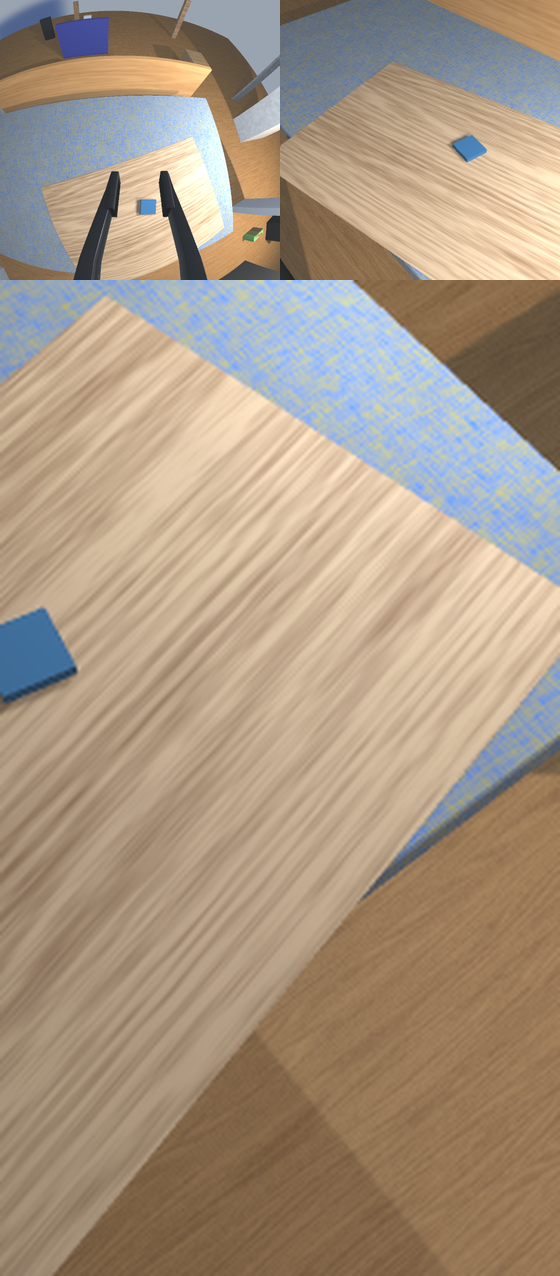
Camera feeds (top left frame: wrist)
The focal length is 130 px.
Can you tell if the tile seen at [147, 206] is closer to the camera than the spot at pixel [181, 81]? yes
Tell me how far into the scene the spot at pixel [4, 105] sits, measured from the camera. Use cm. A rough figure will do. approximately 44 cm
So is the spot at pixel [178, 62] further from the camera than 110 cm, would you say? no
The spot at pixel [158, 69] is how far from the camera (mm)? approximately 500 mm
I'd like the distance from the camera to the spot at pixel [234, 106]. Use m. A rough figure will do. approximately 1.87 m
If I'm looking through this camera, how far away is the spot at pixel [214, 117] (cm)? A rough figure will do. approximately 167 cm
